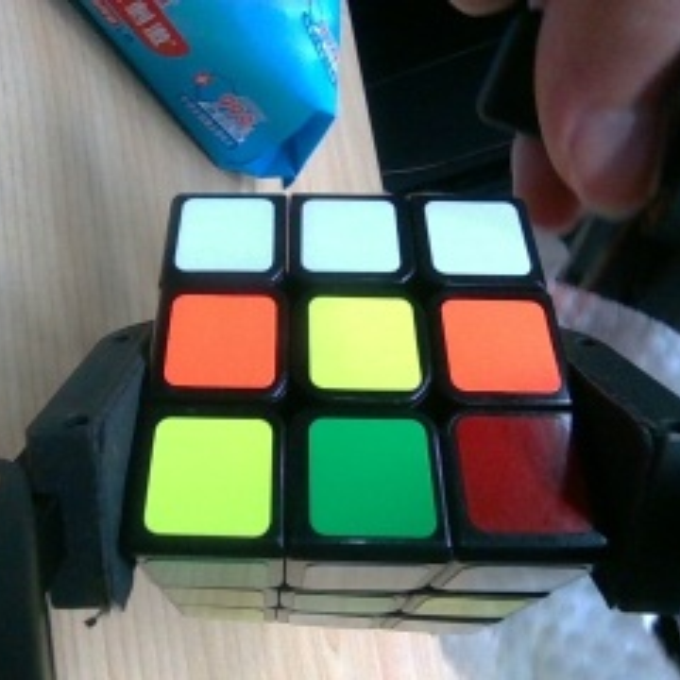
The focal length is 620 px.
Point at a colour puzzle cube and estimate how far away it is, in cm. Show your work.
Position in the image: (364, 378)
Endpoints: (140, 413), (570, 413)
Apparent size = 570 - 140 = 430 px
Real size ≈ 5.8 cm
Depth = focal length · real size / apparent size = 620 · 5.8 / 430 = 8.4 cm
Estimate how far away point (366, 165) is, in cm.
52.8
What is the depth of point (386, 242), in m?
0.097
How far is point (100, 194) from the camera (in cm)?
20.9
